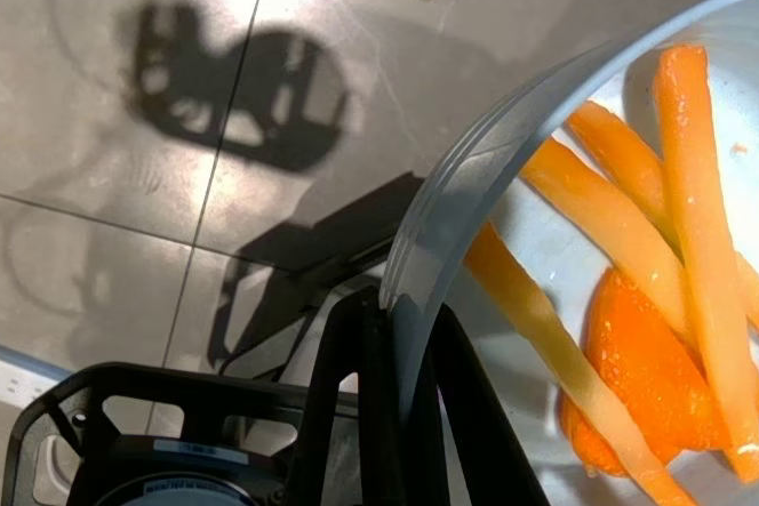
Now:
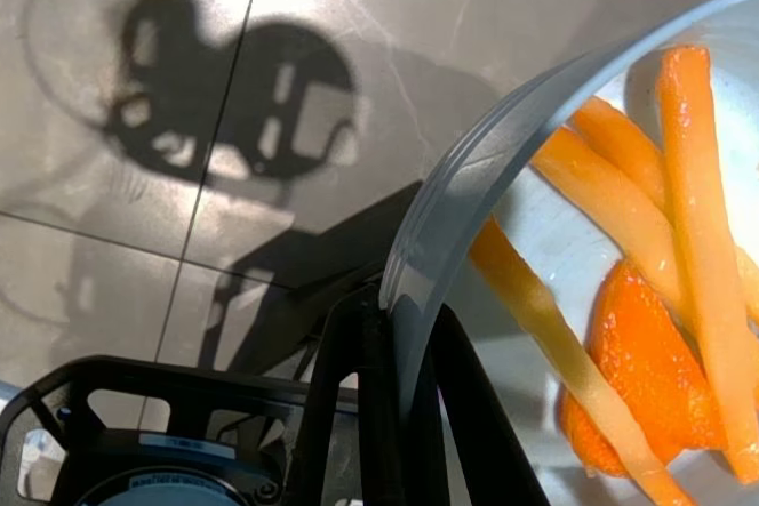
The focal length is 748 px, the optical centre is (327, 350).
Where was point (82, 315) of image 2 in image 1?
[98, 306]
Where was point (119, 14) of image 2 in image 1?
[135, 26]
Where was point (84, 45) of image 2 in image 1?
[105, 53]
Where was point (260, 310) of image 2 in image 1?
[265, 291]
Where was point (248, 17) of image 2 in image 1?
[252, 27]
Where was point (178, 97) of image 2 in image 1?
[190, 99]
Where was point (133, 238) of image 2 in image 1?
[149, 226]
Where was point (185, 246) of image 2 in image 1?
[197, 233]
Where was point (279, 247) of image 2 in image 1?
[280, 235]
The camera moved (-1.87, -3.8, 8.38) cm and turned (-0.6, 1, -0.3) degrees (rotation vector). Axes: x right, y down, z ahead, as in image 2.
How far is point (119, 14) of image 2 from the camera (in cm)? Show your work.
Same point in image 1: (135, 26)
Lens distortion: small
Corrected for the turn = (135, 26) rotated by (0.6, -1, 0.3) degrees = (122, 14)
Disparity in x = 122 - 119 = 3 px, too small to triangulate
Estimated depth ≈ 69.7 cm
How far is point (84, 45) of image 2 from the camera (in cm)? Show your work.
Same point in image 1: (105, 53)
Lens distortion: small
Corrected for the turn = (105, 53) rotated by (0.6, -1, 0.3) degrees = (91, 41)
Disparity in x = 91 - 84 = 7 px, too small to triangulate
Estimated depth ≈ 70.4 cm
